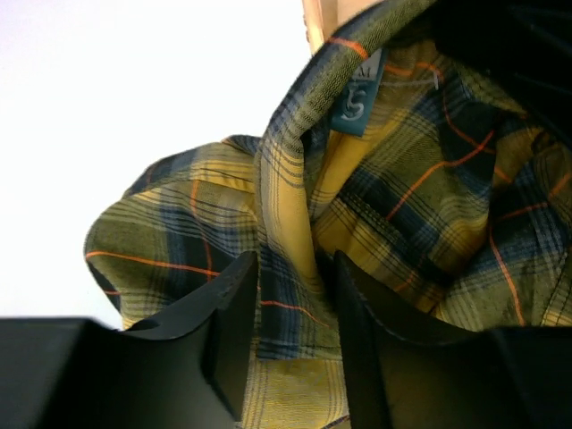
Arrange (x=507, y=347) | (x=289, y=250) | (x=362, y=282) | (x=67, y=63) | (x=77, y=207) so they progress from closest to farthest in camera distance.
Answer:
(x=507, y=347), (x=362, y=282), (x=289, y=250), (x=77, y=207), (x=67, y=63)

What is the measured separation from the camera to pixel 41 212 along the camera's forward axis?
444 millimetres

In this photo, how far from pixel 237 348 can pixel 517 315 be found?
0.499ft

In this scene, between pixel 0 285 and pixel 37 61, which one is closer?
pixel 0 285

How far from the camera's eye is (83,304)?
41.2cm

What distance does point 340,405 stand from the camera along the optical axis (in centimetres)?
18.7

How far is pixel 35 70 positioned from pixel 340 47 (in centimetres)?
55.9

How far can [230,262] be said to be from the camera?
0.185 metres

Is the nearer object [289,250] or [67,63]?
[289,250]

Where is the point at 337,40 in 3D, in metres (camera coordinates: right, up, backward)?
(0.014, 0.051, -0.102)

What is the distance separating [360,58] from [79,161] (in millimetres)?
457

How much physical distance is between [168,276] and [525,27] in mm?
190

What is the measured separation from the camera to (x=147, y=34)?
0.463m

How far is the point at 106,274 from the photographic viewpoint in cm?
19.4

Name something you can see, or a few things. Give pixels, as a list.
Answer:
- shirt (429,188)

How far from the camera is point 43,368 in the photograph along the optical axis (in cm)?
3.2

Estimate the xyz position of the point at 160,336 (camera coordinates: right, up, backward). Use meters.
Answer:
(-0.024, -0.022, -0.064)

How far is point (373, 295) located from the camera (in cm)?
9.5
